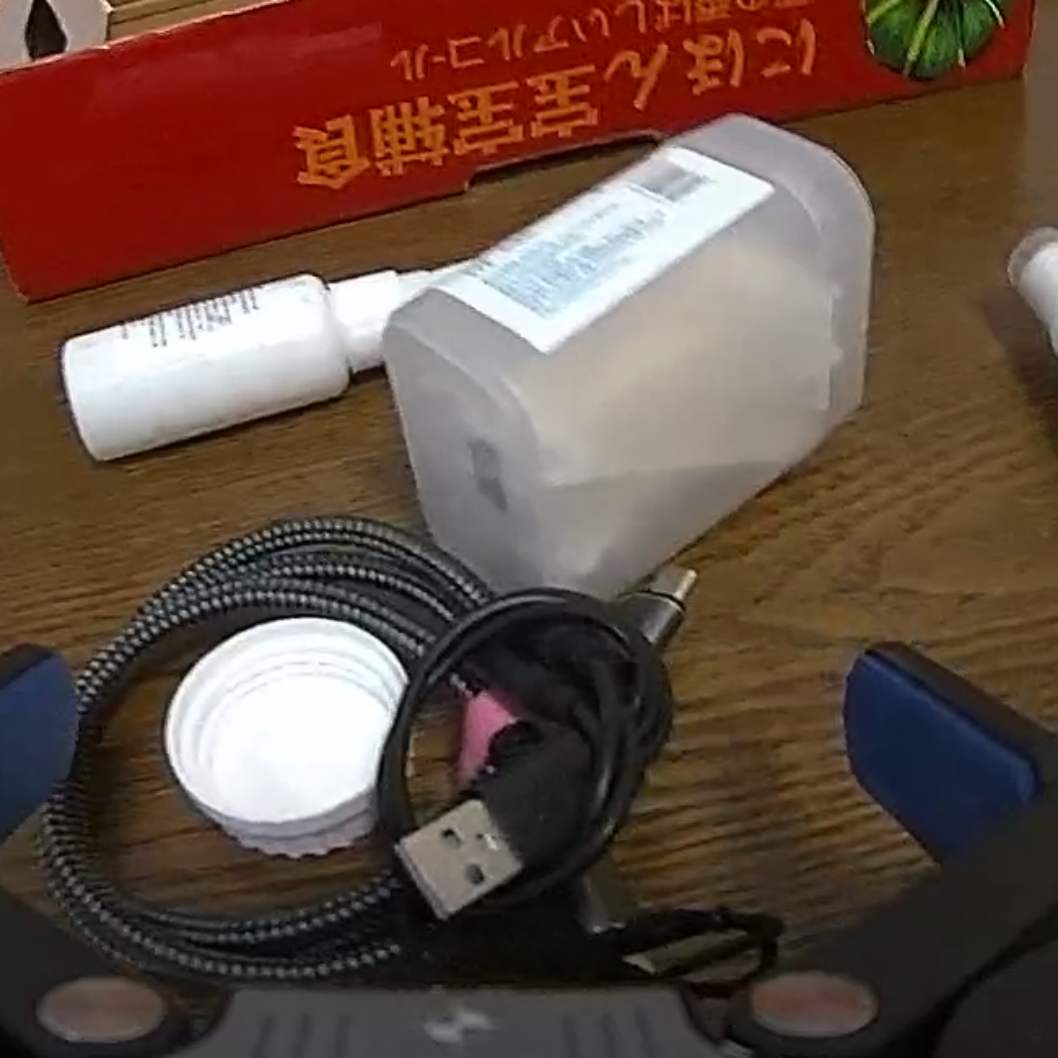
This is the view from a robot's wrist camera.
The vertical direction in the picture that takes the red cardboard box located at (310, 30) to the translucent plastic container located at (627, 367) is down.
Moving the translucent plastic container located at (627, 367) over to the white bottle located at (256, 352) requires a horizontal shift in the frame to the left.
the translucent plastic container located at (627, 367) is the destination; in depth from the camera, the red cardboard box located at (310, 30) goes closer
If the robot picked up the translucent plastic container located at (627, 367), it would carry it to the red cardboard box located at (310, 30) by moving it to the left in the frame.
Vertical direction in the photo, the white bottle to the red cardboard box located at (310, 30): up.
